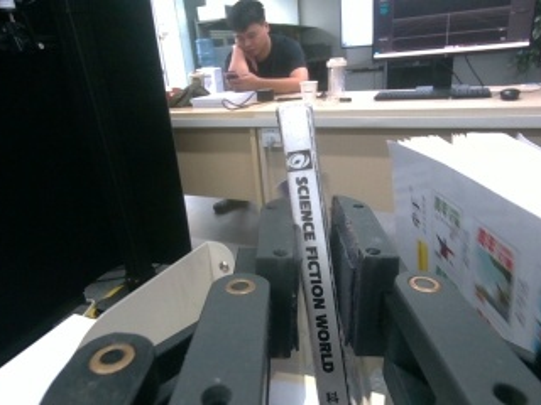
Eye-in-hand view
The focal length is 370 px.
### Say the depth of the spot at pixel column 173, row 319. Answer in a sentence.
The spot at pixel column 173, row 319 lies at roughly 27.6 centimetres from the camera.

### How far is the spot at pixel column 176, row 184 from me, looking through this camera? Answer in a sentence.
The camera sees the spot at pixel column 176, row 184 at a depth of 140.0 centimetres.

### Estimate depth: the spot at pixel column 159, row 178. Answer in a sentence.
The spot at pixel column 159, row 178 sits 140.4 centimetres from the camera.

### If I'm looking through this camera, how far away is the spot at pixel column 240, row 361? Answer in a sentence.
In camera coordinates, the spot at pixel column 240, row 361 has a depth of 5.3 centimetres.

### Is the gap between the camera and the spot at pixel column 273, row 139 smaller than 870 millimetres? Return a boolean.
False

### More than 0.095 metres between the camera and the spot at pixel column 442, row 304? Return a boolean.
False

